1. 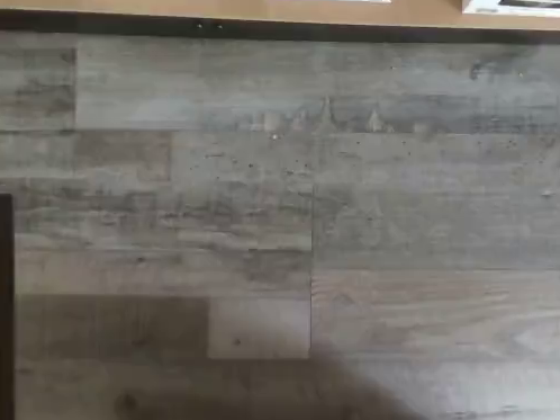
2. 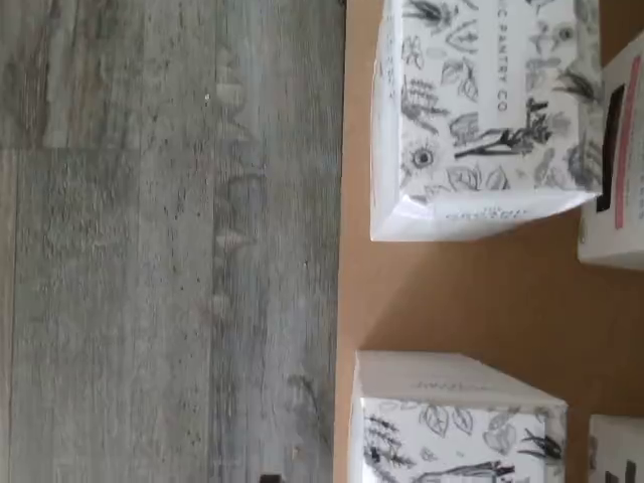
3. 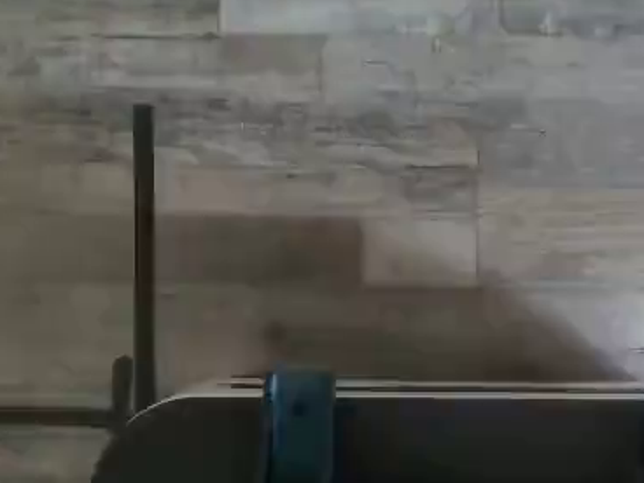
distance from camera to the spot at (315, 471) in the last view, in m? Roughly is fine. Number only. 0.62
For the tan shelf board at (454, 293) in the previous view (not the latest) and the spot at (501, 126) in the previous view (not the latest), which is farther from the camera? tan shelf board at (454, 293) in the previous view (not the latest)
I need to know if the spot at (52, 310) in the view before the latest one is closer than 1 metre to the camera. yes
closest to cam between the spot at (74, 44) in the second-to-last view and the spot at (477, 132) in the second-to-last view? spot at (477, 132) in the second-to-last view
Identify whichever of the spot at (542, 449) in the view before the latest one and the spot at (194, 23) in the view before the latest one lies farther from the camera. spot at (194, 23) in the view before the latest one
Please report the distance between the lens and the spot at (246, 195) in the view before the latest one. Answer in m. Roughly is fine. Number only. 0.45
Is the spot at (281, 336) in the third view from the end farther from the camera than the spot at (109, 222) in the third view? no
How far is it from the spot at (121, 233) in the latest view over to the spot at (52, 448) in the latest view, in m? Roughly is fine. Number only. 0.21
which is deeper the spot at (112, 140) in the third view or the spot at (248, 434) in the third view spot at (112, 140) in the third view
